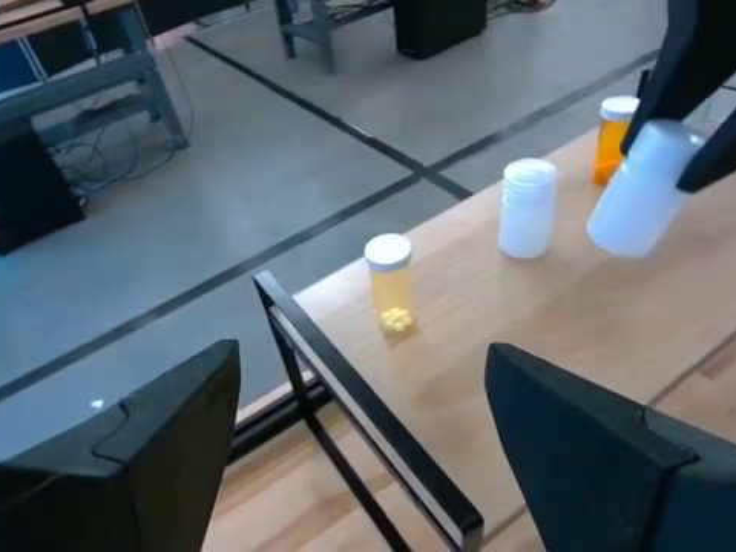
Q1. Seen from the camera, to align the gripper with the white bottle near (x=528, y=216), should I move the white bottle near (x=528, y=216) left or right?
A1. left

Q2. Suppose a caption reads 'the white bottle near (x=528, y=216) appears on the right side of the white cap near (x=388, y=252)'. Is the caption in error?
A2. no

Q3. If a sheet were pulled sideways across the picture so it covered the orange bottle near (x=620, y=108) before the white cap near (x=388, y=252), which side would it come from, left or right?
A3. right

